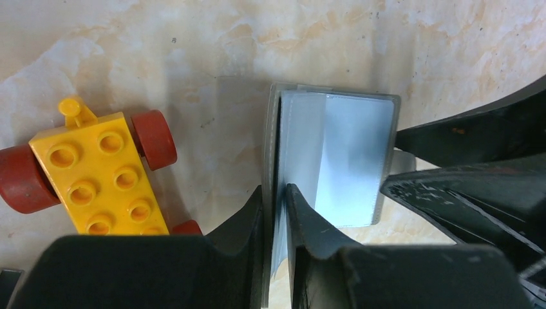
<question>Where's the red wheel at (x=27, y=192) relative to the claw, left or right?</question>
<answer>left</answer>
